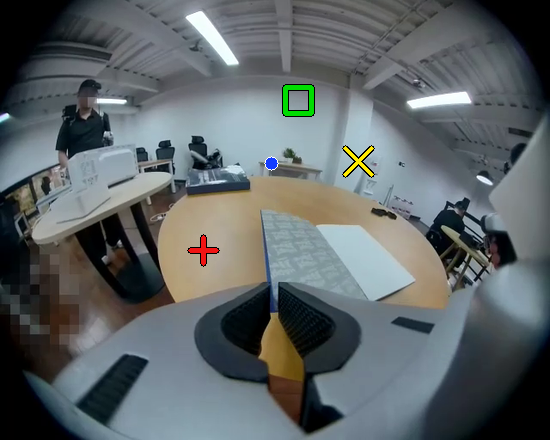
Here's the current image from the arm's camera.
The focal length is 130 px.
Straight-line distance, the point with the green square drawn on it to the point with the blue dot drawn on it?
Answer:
1.73 m.
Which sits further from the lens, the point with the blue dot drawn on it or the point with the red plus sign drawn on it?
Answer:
The point with the blue dot drawn on it.
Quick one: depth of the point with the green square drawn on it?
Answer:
2.12 m.
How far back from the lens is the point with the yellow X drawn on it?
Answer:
2.41 m.
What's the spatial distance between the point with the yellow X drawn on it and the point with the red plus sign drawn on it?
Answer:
3.21 m.
